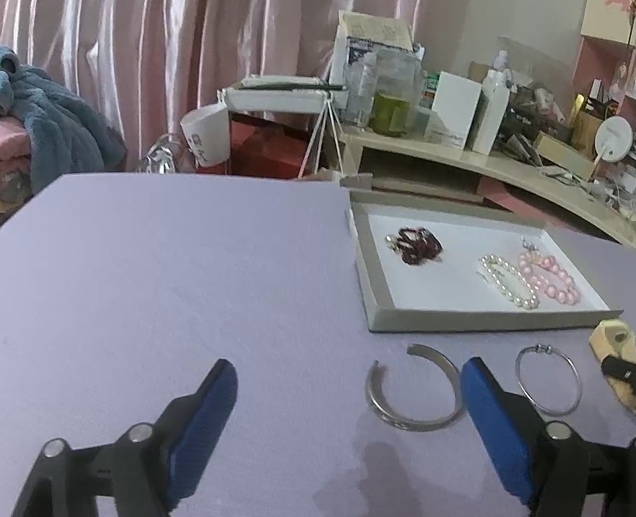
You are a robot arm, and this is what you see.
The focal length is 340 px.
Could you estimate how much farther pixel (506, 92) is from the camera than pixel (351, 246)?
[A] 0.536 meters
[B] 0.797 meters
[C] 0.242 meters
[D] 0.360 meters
[D] 0.360 meters
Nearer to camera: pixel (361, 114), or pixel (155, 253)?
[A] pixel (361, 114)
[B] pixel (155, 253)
[B] pixel (155, 253)
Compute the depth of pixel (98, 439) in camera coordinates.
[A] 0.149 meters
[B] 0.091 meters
[A] 0.149 meters
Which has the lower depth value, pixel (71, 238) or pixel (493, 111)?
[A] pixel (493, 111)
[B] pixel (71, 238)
[B] pixel (71, 238)
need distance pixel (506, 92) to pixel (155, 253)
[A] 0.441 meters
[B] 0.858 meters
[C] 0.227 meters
[B] 0.858 meters
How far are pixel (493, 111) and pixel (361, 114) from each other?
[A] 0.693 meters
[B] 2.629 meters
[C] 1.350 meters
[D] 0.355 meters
[D] 0.355 meters
